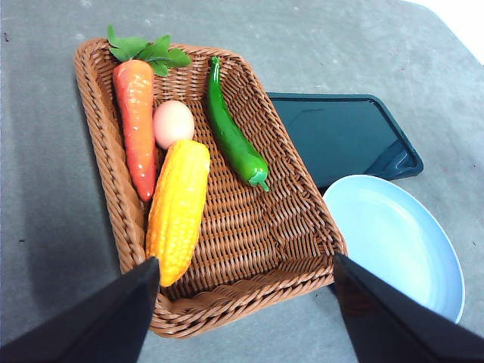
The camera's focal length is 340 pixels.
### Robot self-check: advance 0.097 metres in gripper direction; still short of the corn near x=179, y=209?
Yes.

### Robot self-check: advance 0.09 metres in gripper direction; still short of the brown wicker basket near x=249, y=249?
Yes.

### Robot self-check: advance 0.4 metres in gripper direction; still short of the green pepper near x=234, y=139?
No.

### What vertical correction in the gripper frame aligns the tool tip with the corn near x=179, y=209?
The gripper's vertical error to the corn near x=179, y=209, expressed in its own frame, is 53 millimetres down.

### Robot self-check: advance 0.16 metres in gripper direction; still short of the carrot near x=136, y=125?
Yes.

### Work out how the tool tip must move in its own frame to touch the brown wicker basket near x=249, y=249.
Move the gripper 1 millimetre right, 116 millimetres down and 199 millimetres forward.

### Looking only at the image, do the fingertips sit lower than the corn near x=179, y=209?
Yes.

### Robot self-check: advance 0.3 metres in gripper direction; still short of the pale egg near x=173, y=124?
No.

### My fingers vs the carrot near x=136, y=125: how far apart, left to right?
My estimate is 108 millimetres left.

